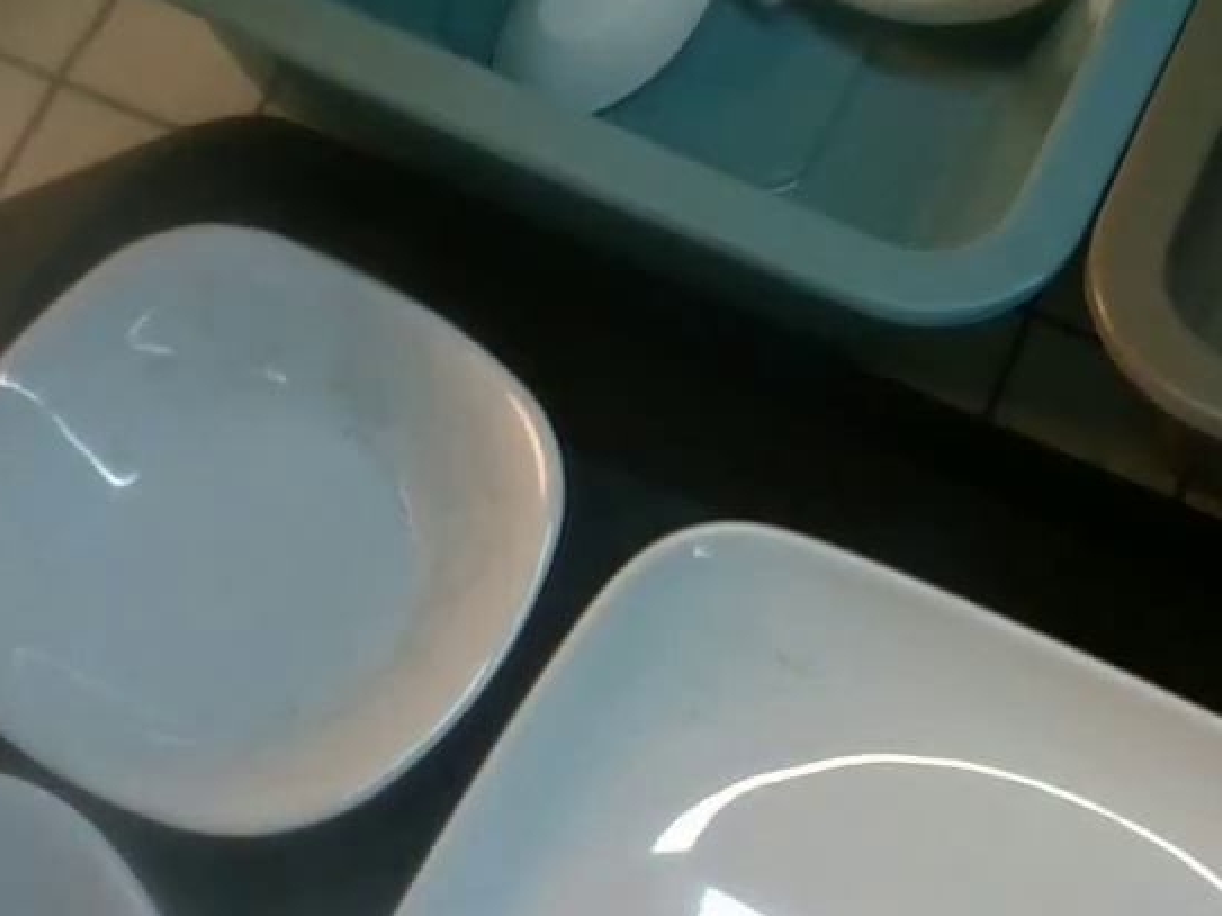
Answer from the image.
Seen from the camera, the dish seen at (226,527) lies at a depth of 0.448 m.
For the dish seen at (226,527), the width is 0.124 m.
